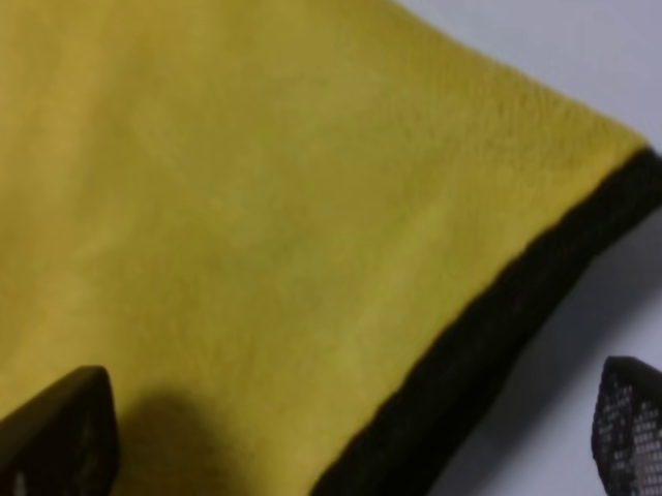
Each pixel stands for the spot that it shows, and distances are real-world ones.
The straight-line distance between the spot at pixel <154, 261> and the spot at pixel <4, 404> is 46 mm.
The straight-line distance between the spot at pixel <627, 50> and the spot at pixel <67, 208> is 137 mm.
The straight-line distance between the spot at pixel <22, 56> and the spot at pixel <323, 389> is 123 mm.
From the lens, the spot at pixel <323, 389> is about 126 mm away.
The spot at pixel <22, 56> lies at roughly 171 mm from the camera.
